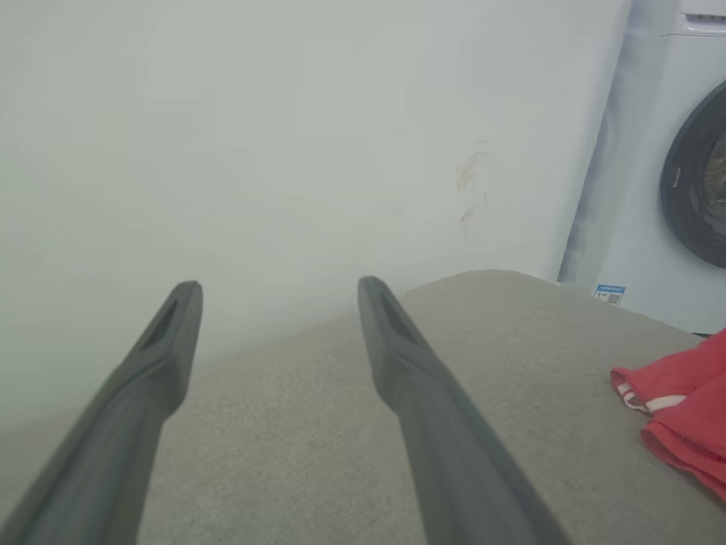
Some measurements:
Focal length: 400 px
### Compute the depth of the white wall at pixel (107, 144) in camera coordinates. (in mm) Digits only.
380

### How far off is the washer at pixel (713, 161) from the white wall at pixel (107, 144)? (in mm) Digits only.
1344

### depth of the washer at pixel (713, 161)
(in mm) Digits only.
1078

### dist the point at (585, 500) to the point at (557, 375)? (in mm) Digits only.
137

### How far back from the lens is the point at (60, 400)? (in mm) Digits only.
427

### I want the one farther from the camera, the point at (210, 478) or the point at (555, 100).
point at (555, 100)

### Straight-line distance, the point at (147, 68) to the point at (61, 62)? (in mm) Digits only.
81

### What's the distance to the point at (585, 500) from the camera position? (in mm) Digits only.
270

